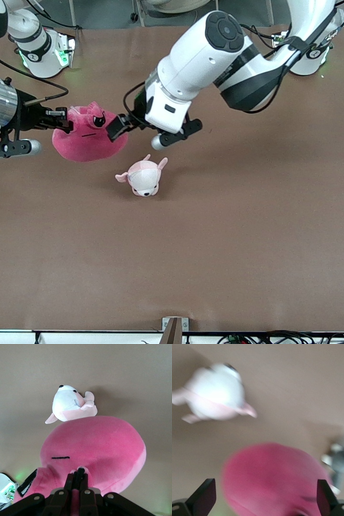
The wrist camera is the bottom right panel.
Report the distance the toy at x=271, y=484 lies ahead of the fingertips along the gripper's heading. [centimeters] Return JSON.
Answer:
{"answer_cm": 2.8}
